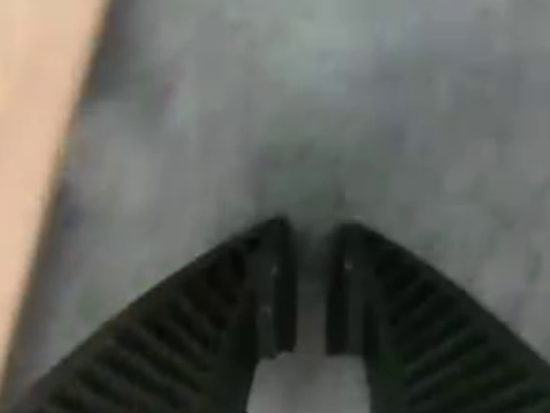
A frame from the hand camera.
nearer of point 530,256 and point 504,336 = point 504,336
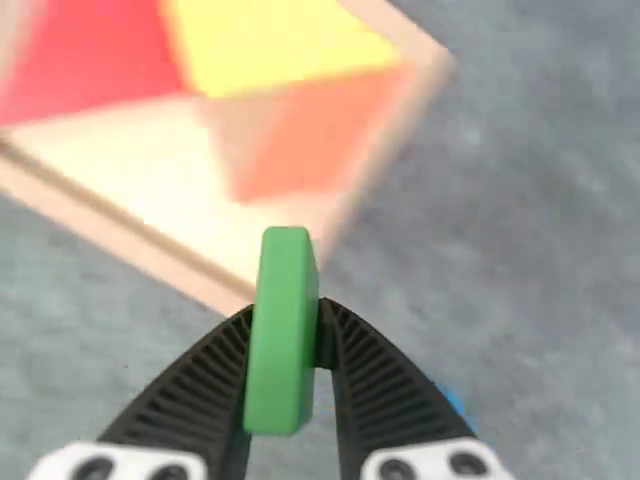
nearer of point 434,434 and point 237,231 = point 434,434
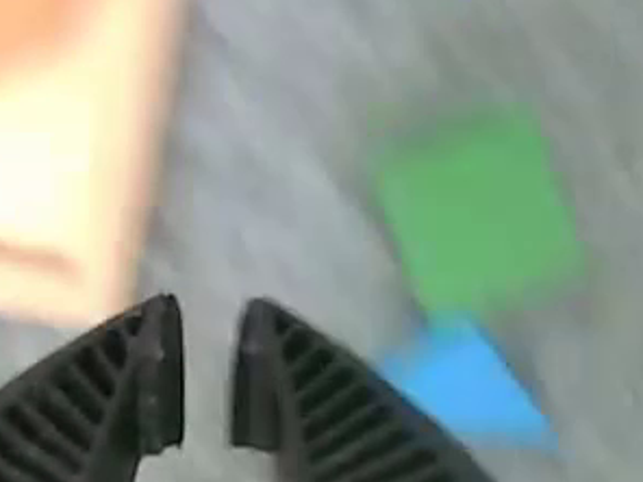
nearer of point 111,435 and point 250,242 = point 111,435
